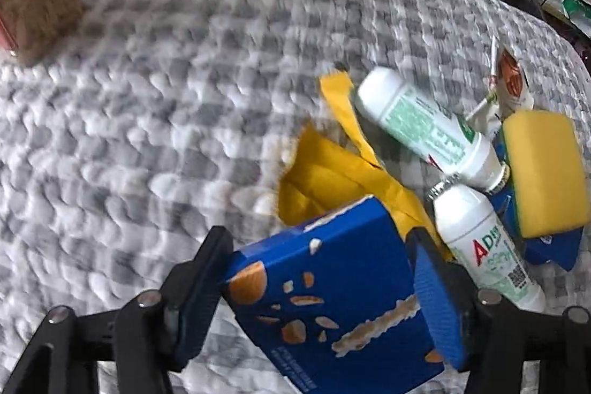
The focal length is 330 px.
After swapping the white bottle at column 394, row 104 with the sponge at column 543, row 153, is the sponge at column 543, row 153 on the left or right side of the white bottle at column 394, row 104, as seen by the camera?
left
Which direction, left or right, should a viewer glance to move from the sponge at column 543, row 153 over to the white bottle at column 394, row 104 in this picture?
left
